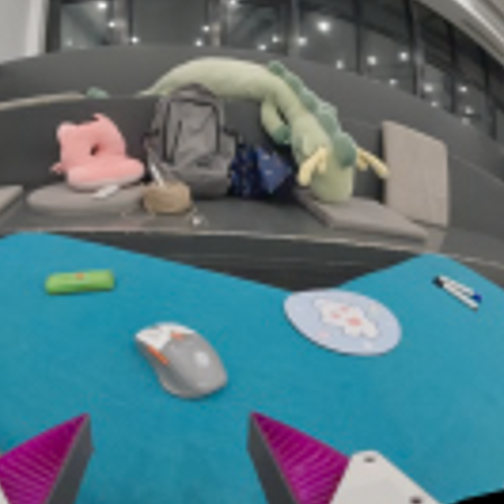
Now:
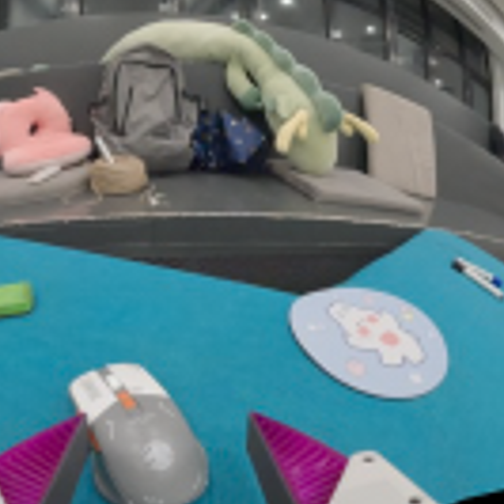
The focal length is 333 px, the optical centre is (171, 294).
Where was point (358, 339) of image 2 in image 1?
[329, 319]
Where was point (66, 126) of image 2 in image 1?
[122, 151]
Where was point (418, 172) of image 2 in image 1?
[431, 202]
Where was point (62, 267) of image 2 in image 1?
[130, 264]
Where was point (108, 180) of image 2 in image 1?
[158, 200]
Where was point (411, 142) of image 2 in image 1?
[425, 174]
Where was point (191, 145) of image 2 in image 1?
[229, 175]
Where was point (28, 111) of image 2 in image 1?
[90, 135]
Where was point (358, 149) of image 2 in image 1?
[374, 182]
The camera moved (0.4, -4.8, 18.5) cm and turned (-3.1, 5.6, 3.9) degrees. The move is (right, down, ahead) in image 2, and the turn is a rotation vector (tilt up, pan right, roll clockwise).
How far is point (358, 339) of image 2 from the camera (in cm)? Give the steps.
Same point in image 1: (329, 319)
Lens distortion: too large to triangulate
Depth by eye ~ 30.3 cm
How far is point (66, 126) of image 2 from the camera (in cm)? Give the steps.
Same point in image 1: (122, 151)
Lens distortion: too large to triangulate
Depth by eye ~ 98.7 cm
